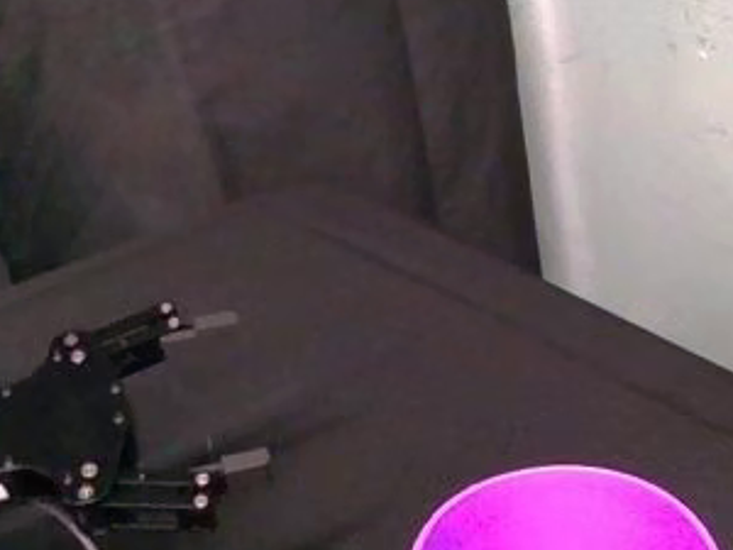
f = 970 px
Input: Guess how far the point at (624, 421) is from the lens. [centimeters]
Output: I'd say 50.5 centimeters.
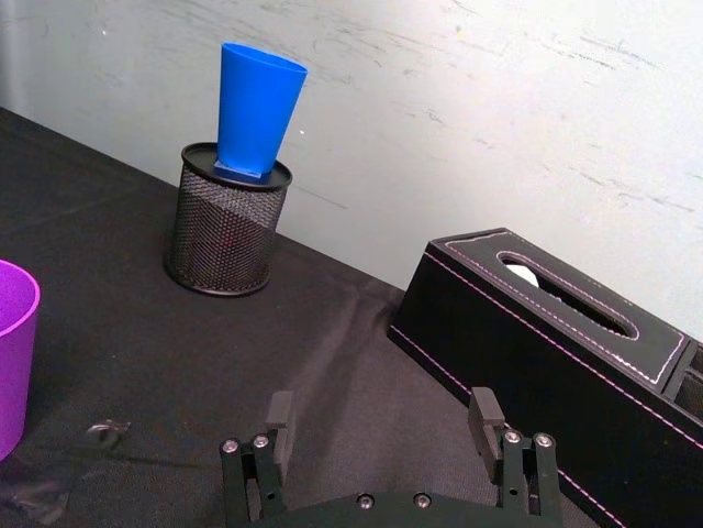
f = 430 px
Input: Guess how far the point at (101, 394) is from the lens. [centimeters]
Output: I'd say 23.8 centimeters.
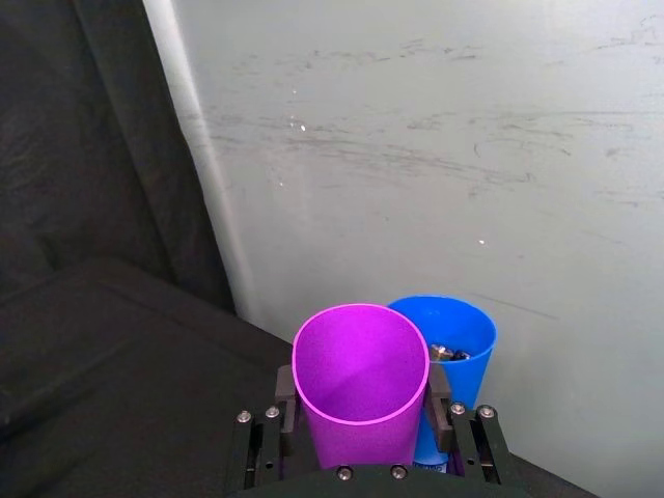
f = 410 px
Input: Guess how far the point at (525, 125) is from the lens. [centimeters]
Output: I'd say 46.1 centimeters.
